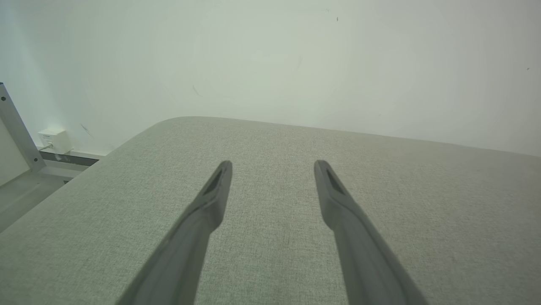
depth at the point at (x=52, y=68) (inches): 25.7
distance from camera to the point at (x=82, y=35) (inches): 23.3
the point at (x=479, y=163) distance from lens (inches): 14.8
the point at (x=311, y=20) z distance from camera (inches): 20.8
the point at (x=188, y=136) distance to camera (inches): 16.0
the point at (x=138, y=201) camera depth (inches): 9.9
